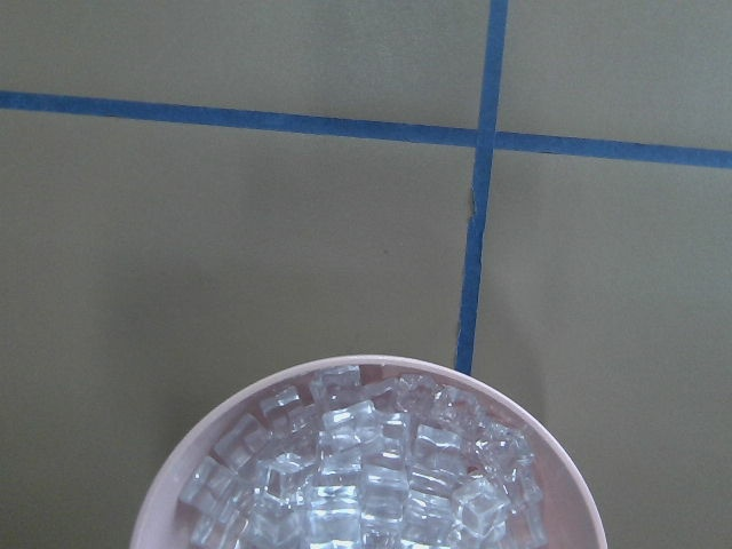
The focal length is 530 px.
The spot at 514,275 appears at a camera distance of 0.309 metres.
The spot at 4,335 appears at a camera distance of 0.311 metres.
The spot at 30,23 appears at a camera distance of 0.300 metres.
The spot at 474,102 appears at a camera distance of 0.302 metres.
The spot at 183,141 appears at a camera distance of 0.304 metres.
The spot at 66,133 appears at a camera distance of 0.304 metres.
